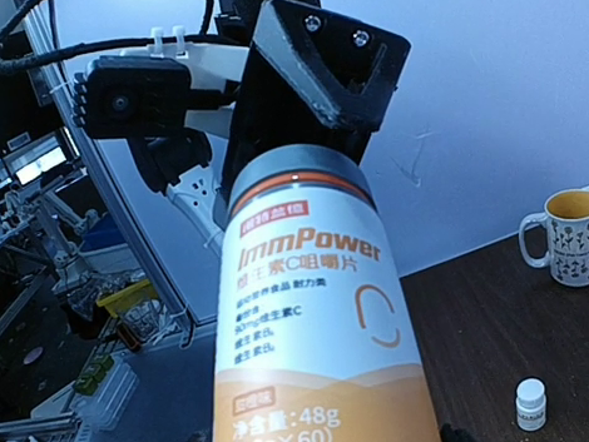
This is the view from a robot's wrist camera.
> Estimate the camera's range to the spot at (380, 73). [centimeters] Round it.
15 centimeters
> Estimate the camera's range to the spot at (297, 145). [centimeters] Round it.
13 centimeters
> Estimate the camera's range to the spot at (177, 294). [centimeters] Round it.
80 centimeters
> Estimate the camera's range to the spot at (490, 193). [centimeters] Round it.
72 centimeters
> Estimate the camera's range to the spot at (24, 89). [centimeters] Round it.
70 centimeters
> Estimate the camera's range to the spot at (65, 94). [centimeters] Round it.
63 centimeters
